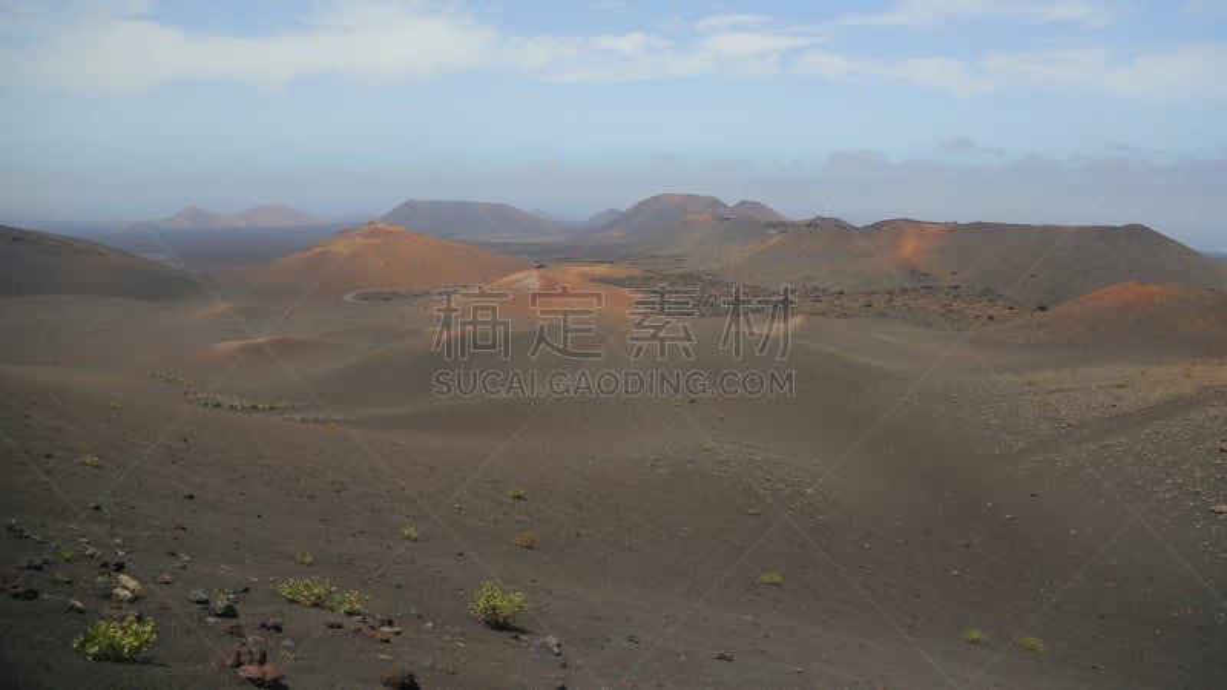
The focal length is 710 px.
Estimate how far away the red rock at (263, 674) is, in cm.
453.9
